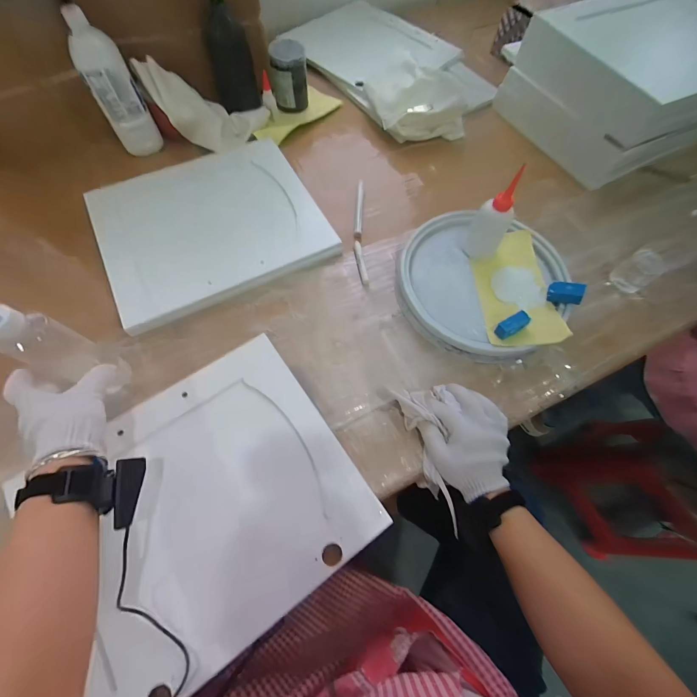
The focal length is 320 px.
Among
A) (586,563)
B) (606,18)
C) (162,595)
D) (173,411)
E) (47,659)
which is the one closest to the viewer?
(47,659)

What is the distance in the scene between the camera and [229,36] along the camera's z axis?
0.625m

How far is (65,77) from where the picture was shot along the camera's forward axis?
0.620m

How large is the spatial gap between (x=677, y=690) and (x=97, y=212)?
3.160ft

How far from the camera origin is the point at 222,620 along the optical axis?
1.232ft

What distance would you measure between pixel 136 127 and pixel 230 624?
879 millimetres

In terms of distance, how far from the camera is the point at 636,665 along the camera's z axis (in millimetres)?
271

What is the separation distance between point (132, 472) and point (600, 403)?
4.159 ft

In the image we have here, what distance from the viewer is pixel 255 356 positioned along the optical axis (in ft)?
1.663

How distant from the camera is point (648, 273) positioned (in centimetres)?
55.8

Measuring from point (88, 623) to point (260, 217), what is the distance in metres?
0.590

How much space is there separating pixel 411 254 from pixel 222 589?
57.5cm

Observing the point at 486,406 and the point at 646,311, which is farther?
the point at 646,311

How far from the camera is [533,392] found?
513 mm

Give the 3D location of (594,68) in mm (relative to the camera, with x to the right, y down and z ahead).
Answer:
(483, -551, 628)

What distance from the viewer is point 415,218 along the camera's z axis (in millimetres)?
790

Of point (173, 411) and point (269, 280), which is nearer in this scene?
point (173, 411)

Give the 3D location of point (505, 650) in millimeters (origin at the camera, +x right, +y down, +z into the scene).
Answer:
(234, 450, 475)

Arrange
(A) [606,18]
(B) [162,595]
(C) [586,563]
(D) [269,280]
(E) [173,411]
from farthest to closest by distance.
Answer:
(C) [586,563], (A) [606,18], (D) [269,280], (E) [173,411], (B) [162,595]

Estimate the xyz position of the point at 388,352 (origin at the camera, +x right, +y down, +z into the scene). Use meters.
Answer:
(0.066, 0.006, 0.526)

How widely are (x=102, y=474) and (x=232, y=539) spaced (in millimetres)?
178

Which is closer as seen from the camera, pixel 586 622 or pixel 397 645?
pixel 586 622

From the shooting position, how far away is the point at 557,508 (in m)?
1.191
